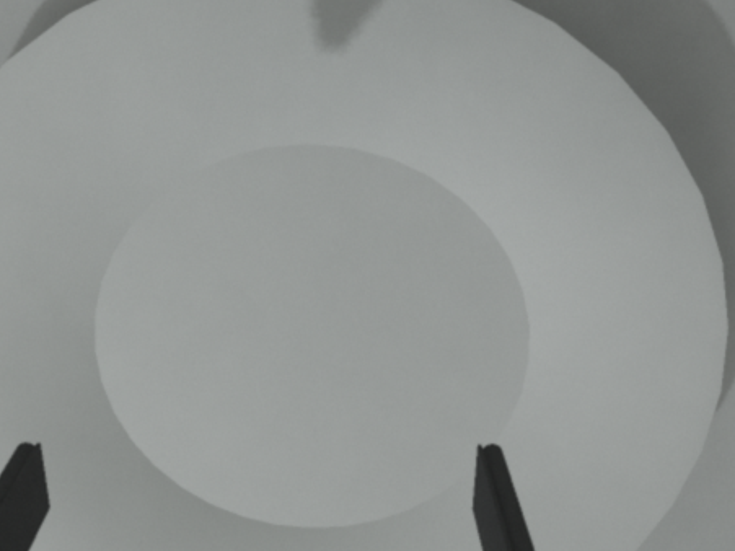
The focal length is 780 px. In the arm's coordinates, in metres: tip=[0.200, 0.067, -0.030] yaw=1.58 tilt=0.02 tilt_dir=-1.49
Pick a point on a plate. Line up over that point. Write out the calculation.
Plate: pixel (310, 290)
Where the gripper would land: (289, 297)
Error right in the picture: about 0.004 m
Error up in the picture: about 0.002 m
Picture right, in the arm's axes = (cos(yaw), sin(yaw)) = (cos(1.58), sin(1.58)) = (-0.009, 1.000)
Picture up, in the arm's axes = (-sin(yaw), cos(yaw)) = (-1.000, -0.009)
Move = error right * picture right + error up * picture up = 0.004 * (-0.009, 1.000) + 0.002 * (-1.000, -0.009) = (-0.002, 0.004) m
Goal = tip + move = (0.200, 0.067) + (-0.002, 0.004) = (0.198, 0.071) m
Distance to move = sqrt((-0.002)^2 + 0.004^2) = 0.004 m
Lined up already (within 0.02 m)? 0.004 < 0.02, so yes
